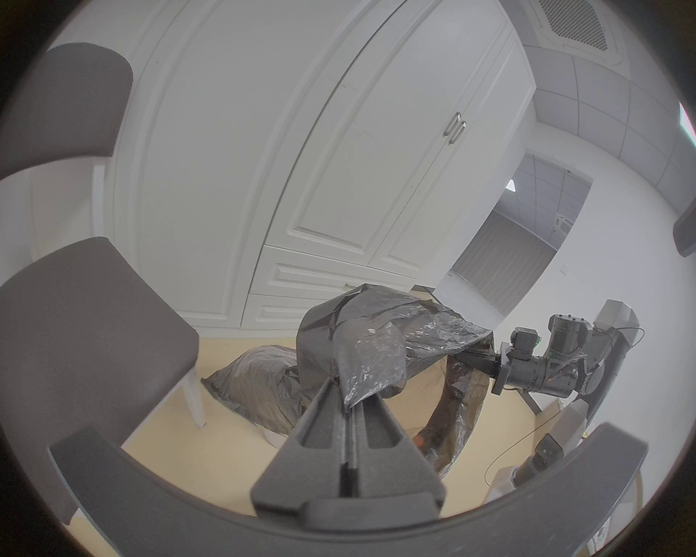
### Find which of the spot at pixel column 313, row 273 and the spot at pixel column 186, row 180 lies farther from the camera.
Of the spot at pixel column 313, row 273 and the spot at pixel column 186, row 180, the one farther from the camera is the spot at pixel column 313, row 273.

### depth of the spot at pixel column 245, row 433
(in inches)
The camera sees the spot at pixel column 245, row 433 at a depth of 16.6 inches.

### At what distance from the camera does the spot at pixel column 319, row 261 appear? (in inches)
From the viewpoint of this photo, the spot at pixel column 319, row 261 is 24.1 inches away.

